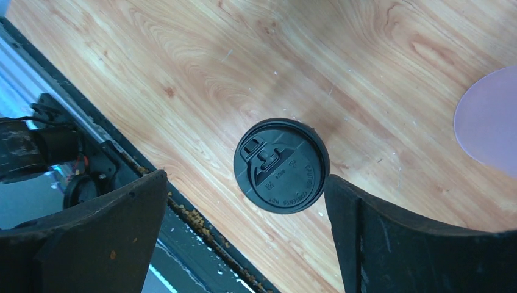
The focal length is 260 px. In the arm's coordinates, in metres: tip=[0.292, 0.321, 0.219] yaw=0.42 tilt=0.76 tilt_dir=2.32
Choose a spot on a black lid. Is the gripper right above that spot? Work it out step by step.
Black lid: pixel (280, 159)
Where the gripper would land: (279, 149)
Offset right in the image ≈ 0.001 m
Offset up in the image ≈ -0.008 m
Image right, in the arm's axes = (cos(yaw), sin(yaw)) = (cos(0.42), sin(0.42)) = (0.913, 0.408)
Image up, in the arm's axes = (-sin(yaw), cos(yaw)) = (-0.408, 0.913)
Move = offset right × image right + offset up × image up = 0.001 × (0.913, 0.408) + (-0.008) × (-0.408, 0.913) = (0.004, -0.007) m
New position = tip + move = (0.292, 0.321) + (0.004, -0.007) = (0.296, 0.314) m
Length of the move = √(0.004² + (-0.007)²) = 0.008 m
Lined up (within 0.02 m)? 0.008 < 0.02, so yes
